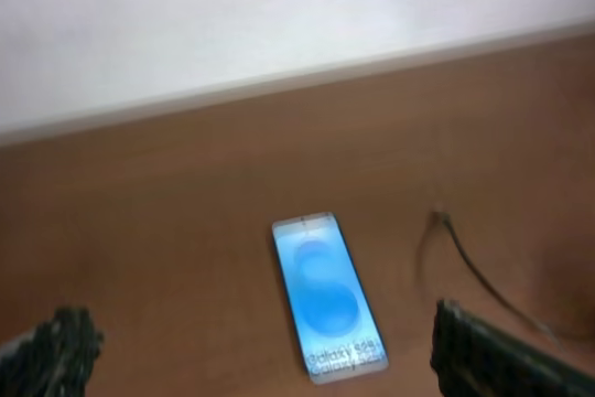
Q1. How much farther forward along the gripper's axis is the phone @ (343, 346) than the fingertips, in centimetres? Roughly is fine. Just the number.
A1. 17

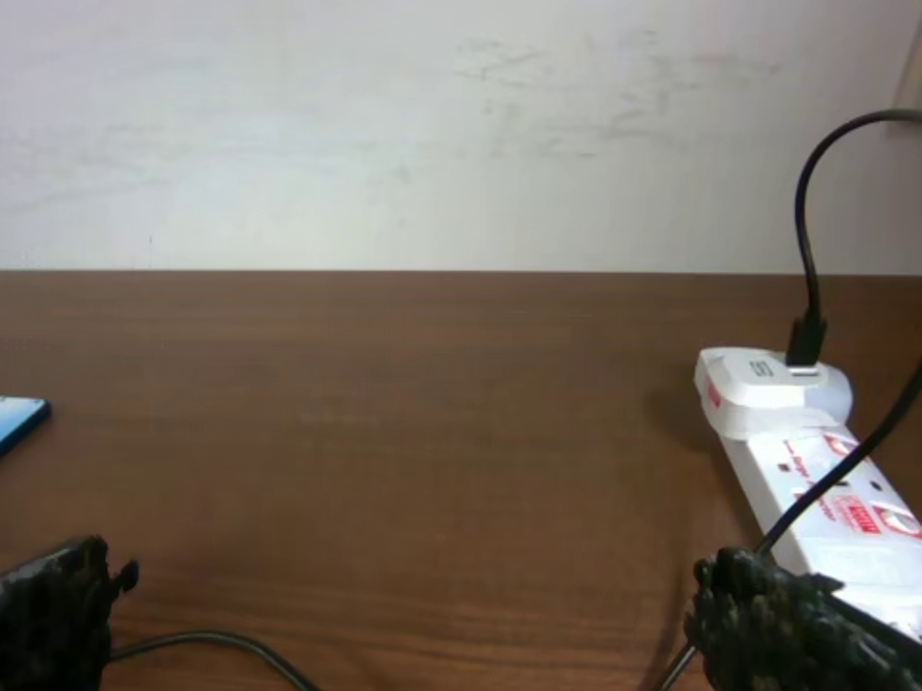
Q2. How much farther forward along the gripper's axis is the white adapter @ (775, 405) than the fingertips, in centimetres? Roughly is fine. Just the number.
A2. 22

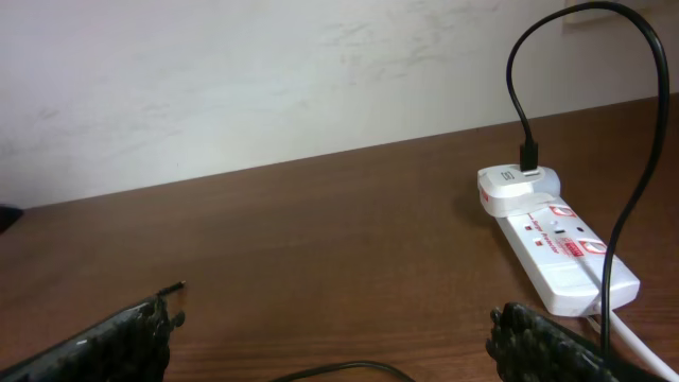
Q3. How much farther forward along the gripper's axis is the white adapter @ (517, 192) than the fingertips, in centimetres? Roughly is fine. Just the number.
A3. 23

